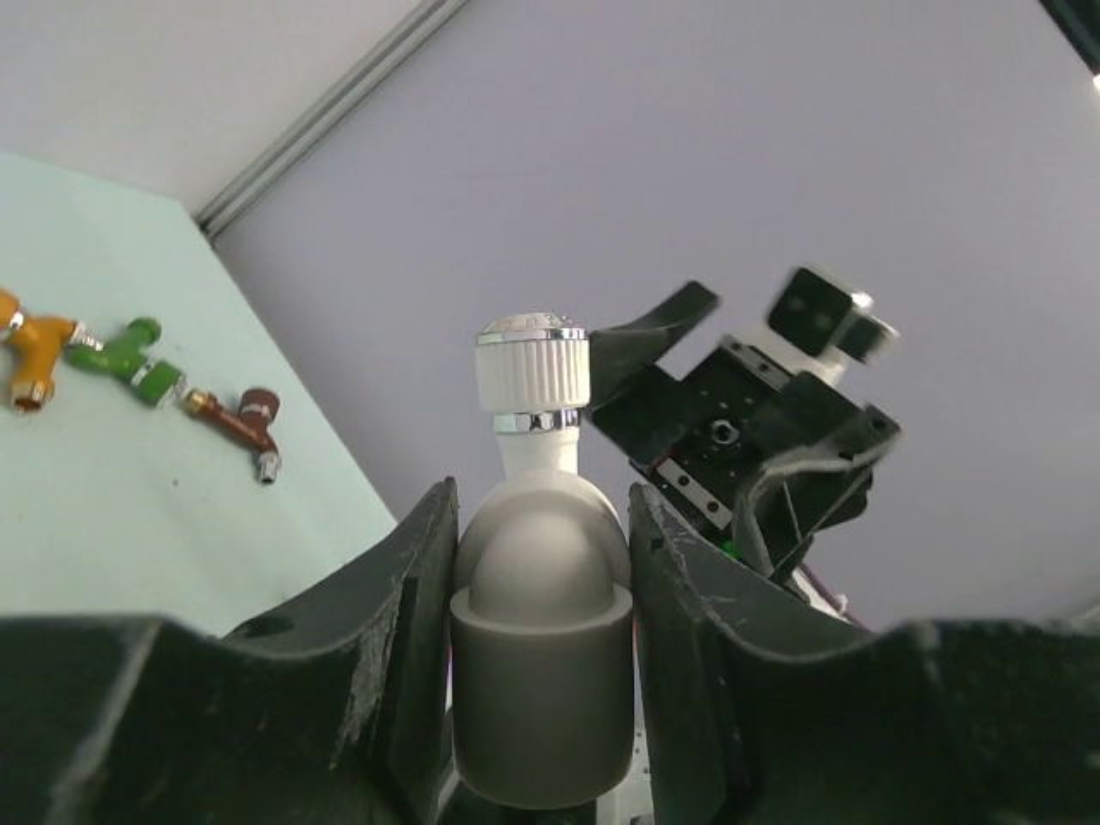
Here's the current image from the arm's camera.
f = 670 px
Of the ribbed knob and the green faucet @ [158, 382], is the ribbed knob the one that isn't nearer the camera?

no

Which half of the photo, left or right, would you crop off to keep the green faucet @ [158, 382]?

right

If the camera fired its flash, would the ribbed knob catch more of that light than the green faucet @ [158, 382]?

yes

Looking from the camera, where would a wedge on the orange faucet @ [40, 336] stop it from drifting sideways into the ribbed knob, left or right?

right

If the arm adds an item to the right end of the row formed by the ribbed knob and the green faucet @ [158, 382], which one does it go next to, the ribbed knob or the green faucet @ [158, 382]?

the ribbed knob

